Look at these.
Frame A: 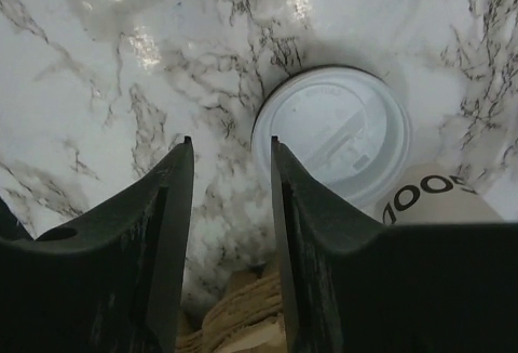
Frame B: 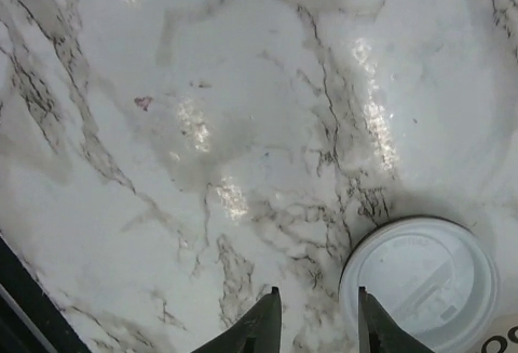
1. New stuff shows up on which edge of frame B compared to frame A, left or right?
Left
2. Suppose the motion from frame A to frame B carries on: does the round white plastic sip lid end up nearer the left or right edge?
Right
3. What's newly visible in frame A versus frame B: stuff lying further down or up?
Down
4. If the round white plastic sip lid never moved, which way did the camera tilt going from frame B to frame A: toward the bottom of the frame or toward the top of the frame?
Toward the bottom of the frame
